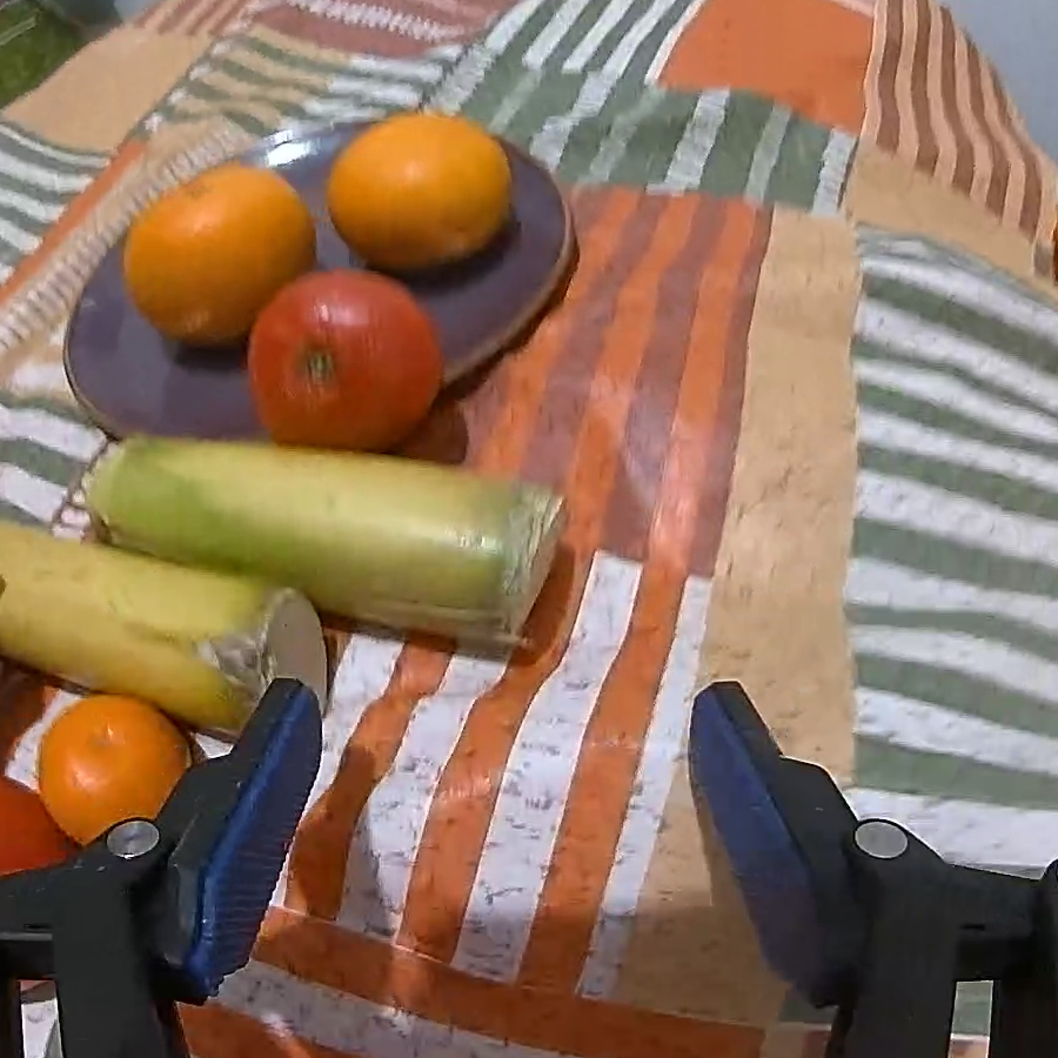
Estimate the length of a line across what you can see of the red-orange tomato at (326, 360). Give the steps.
Actual size ≈ 4.6 cm
Edges: (248, 360), (441, 360)
Size in pixels = 441 - 248 = 193 px
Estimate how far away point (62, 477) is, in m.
0.20
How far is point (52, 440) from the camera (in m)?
0.21
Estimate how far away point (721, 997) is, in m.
0.11
